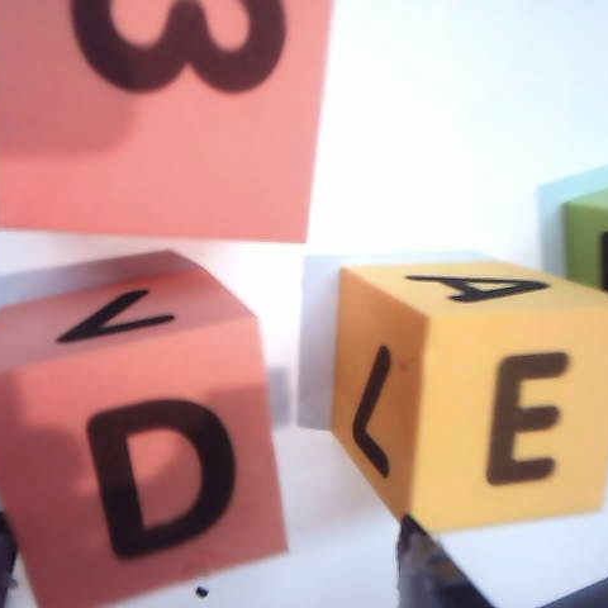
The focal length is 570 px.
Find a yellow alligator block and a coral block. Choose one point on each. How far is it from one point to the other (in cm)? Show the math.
Yellow alligator block: at (484, 376), depth ≈ 11.7 cm
Coral block: at (118, 404), depth ≈ 10.1 cm
Offset in the image plane ≈ 7.0 cm
Depth offset = 11.7 − 10.1 = 1.6 cm
Straight-line distance = √(offset in the image plane² + depth offset²) = √(7.0² + 1.6²) = 7.2 cm
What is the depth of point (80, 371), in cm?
9.8
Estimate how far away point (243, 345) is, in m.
0.103
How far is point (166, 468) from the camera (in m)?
0.106
